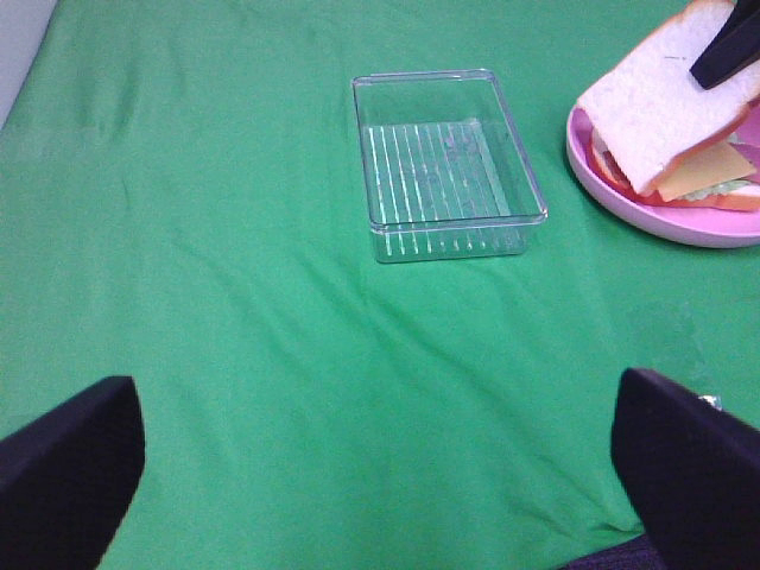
Q: Should you shift left or right to be lined up with the bread located at (653,115)?
A: right
Q: L/R offset to the plate located at (692,226) from the tips, in millimeters?
A: 248 millimetres right
Q: Looking through the wrist camera, do I go up or down to face the bread located at (653,115) head-on?
A: up
Q: how much further does the gripper need to advance to be level with the bread located at (653,115)
[millimeters]
A: roughly 367 millimetres
Q: gripper pushed 680 millimetres where it points... still short of the plate located at (692,226)?
A: no
